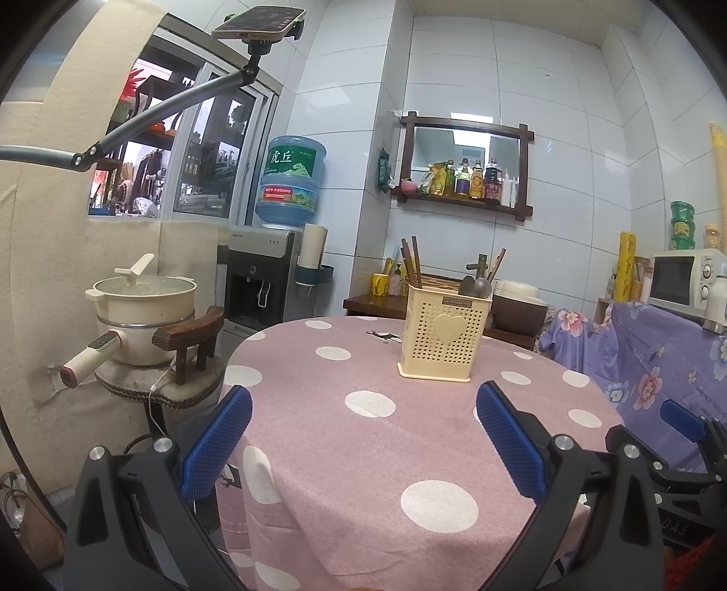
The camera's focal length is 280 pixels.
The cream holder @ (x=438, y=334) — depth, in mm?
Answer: 458 millimetres
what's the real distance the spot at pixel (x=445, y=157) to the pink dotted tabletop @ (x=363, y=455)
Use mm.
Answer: 1568 millimetres
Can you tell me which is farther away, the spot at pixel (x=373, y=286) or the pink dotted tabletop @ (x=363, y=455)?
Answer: the spot at pixel (x=373, y=286)
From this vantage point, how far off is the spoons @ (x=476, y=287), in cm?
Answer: 49 centimetres
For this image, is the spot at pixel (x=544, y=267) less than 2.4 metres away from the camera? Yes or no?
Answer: yes
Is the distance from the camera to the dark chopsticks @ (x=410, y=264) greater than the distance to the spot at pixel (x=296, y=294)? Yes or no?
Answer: no
